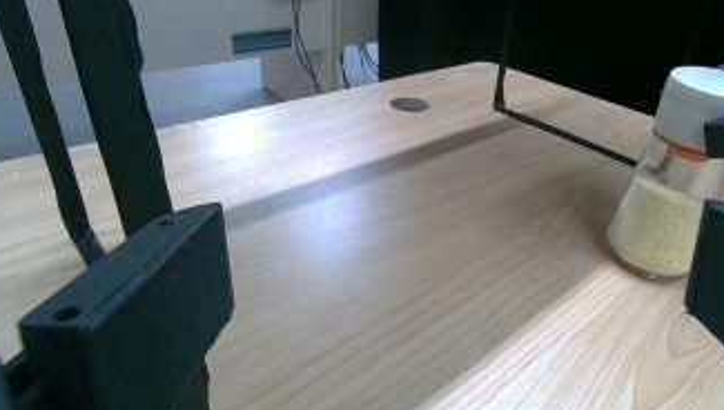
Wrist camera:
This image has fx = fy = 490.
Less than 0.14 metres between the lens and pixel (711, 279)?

yes

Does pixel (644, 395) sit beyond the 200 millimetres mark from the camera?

yes

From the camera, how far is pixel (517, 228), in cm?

Looks like 46.7 centimetres.

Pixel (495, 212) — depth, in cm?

I'd say 49.0 centimetres.

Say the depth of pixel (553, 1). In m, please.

1.330 metres from the camera.

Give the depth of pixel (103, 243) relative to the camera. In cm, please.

About 42.4 centimetres from the camera.

